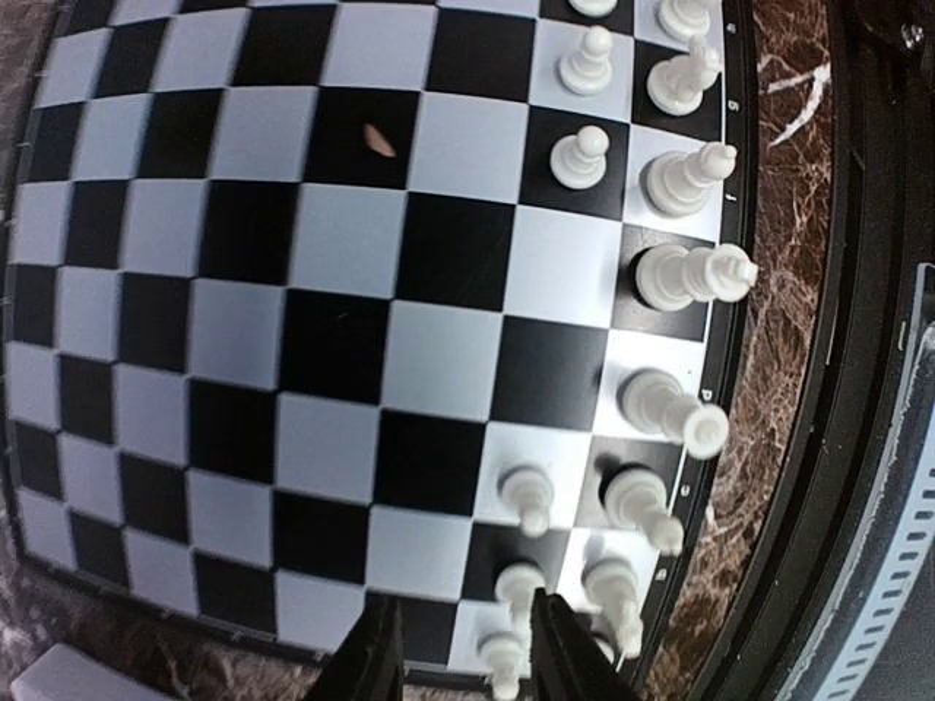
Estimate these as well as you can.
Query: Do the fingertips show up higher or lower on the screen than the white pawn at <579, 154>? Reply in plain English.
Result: In the frame, the fingertips appear lower than the white pawn at <579, 154>.
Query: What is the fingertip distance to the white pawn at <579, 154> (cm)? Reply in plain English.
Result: Close to 11.2 centimeters.
